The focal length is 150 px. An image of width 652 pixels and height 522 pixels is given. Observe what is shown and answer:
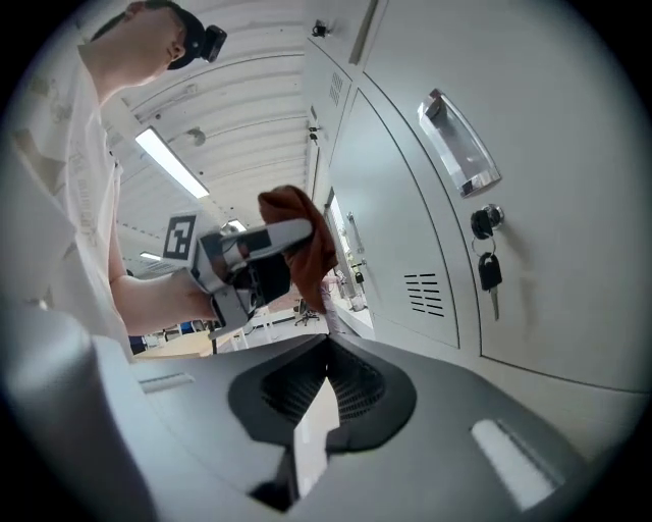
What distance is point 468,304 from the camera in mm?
126

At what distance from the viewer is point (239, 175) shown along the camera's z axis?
2.031 metres

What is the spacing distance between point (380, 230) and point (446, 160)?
163 mm

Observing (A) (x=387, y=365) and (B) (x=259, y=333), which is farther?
(B) (x=259, y=333)

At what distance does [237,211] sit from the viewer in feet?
9.528

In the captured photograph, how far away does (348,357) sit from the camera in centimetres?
7.8

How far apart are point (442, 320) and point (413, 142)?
222 millimetres

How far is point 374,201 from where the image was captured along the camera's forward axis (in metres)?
0.258

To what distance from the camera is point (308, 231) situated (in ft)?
0.563

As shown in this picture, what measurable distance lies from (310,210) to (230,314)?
154 mm

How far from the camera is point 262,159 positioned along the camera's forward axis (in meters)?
1.886

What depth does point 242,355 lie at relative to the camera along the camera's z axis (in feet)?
0.218

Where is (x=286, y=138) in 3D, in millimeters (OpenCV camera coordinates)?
(-534, -1566, 1665)

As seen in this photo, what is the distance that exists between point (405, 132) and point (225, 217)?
3689mm

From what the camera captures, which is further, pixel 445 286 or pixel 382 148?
pixel 382 148

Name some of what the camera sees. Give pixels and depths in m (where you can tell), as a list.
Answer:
- cloth (306,239): 0.174 m
- locker door (406,235): 0.202 m
- key (491,272)

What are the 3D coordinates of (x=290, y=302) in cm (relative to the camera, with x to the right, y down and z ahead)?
(-109.1, 128.3, 437.3)

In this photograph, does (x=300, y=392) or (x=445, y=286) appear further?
(x=445, y=286)
